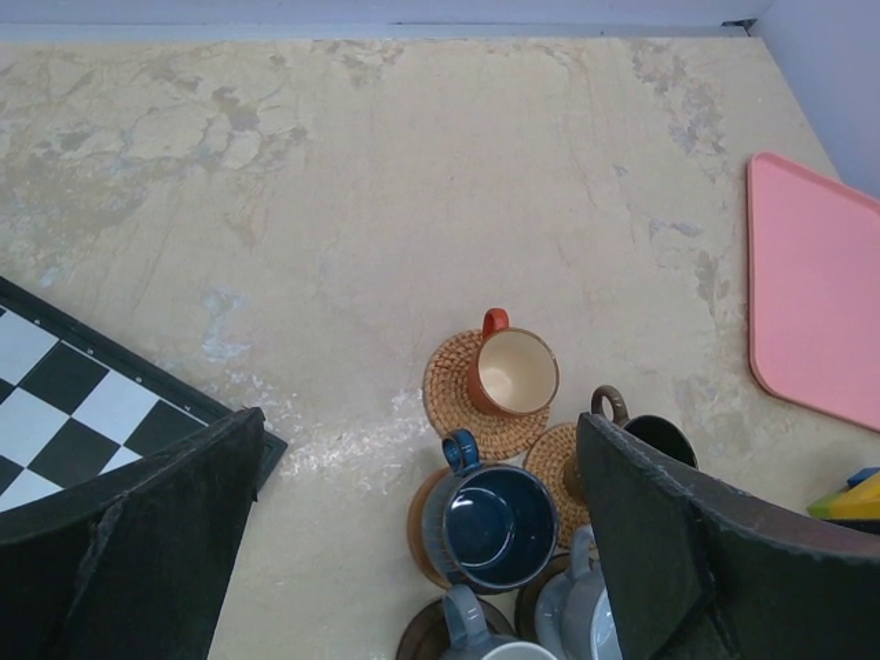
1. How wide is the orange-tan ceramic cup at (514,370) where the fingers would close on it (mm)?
63
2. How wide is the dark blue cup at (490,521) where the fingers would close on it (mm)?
86
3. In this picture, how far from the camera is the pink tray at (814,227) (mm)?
622
